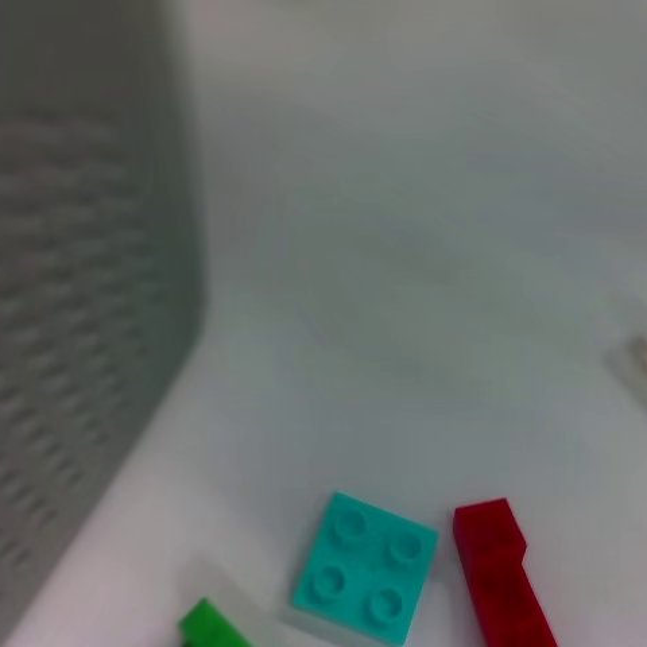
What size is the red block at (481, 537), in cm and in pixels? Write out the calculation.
Actual span ≈ 1.8 cm
Opposite edges: (455, 543), (518, 529)
Span in pixels = √((518 − 455)² + (543 − 529)²) = 65 px
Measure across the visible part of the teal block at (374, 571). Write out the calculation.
Actual span ≈ 3.0 cm
Opposite edges: (313, 547), (420, 590)
Span in pixels = √((420 − 313)² + (590 − 547)²) = 115 px
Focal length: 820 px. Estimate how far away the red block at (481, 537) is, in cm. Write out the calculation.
Distance = focal length × actual span ÷ span in pixels = 820 × 1.8 ÷ 65 = 22.7 cm
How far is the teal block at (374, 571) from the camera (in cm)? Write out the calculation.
Distance = focal length × actual span ÷ span in pixels = 820 × 3.0 ÷ 115 = 21.4 cm
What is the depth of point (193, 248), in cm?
20.6
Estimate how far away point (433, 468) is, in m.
0.242
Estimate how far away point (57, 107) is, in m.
0.118
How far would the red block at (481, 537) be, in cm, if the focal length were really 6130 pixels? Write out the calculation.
Distance = focal length × actual span ÷ span in pixels = 6130 × 1.8 ÷ 65 = 169.8 cm
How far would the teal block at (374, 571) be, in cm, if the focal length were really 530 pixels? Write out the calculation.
Distance = focal length × actual span ÷ span in pixels = 530 × 3.0 ÷ 115 = 13.8 cm
